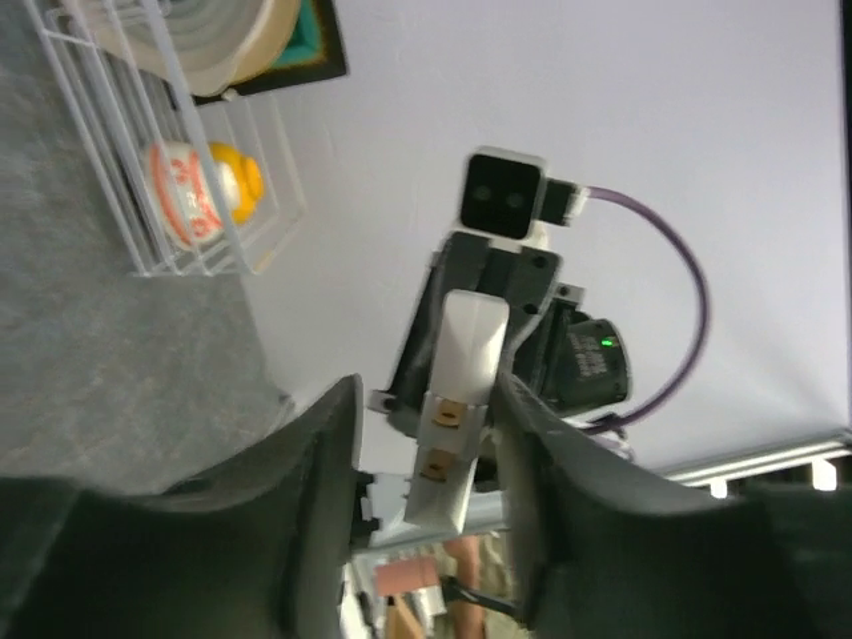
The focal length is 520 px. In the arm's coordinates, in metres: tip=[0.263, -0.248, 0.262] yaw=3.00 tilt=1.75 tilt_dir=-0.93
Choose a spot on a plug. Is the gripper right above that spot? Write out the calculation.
Plug: pixel (457, 400)
Going straight down, the gripper lands: left of the image
Gap right in the image ≈ 0.003 m
Gap up in the image ≈ -0.014 m
Image right, in the arm's axes = (cos(yaw), sin(yaw)) = (cos(3.00), sin(3.00)) = (-0.990, 0.141)
Image up, in the arm's axes = (-sin(yaw), cos(yaw)) = (-0.141, -0.990)
Move = gap right · image right + gap up · image up = 0.003 · (-0.990, 0.141) + (-0.014) · (-0.141, -0.990) = (-0.001, 0.014) m
New position = tip + move = (0.263, -0.248) + (-0.001, 0.014) = (0.262, -0.234) m
Distance to move = √((-0.001)² + 0.014²) = 0.014 m
Lined up (within 0.02 m)? 0.014 < 0.02, so yes
